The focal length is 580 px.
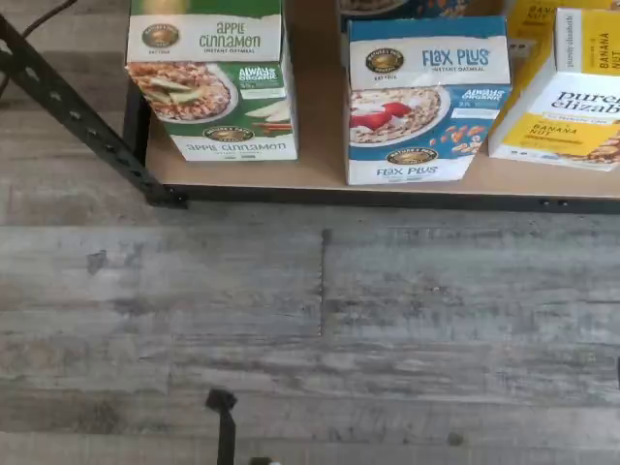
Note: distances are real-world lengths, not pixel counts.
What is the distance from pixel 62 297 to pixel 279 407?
0.30 meters

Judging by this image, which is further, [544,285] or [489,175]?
[544,285]

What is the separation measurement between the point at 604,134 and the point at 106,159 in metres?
0.47

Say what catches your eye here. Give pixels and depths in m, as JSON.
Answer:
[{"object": "blue box", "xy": [427, 97], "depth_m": 0.466}, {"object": "bottom shelf", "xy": [320, 173], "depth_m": 0.652}]

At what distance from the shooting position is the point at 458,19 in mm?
463

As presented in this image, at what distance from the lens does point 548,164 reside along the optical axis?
2.106ft

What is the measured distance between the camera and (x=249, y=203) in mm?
732

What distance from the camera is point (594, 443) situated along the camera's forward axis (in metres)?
0.66

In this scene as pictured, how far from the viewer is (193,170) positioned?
0.66m

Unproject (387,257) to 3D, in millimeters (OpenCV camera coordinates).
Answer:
(84, 17, 709)

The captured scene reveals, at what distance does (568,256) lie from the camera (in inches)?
27.61

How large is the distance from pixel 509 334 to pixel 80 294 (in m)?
0.52

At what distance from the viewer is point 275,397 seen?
0.68 meters

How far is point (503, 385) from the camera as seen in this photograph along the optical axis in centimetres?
67.3

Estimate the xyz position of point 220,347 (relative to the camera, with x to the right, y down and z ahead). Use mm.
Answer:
(-117, 124, 697)

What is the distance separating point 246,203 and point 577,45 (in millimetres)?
414

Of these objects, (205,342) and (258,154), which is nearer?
(258,154)

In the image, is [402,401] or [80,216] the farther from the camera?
[80,216]
